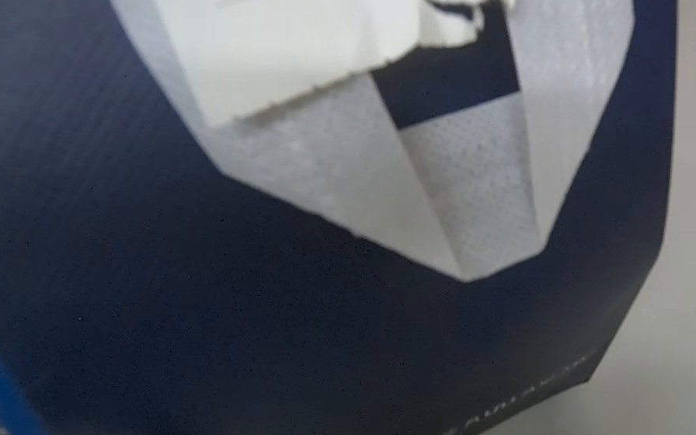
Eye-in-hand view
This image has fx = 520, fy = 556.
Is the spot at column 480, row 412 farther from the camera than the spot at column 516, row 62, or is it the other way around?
spot at column 480, row 412
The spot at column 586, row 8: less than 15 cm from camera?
yes
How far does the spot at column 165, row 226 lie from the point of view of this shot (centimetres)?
7.9
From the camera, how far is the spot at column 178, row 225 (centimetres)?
8.0
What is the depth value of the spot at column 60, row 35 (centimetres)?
7.1
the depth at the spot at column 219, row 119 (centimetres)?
7.3
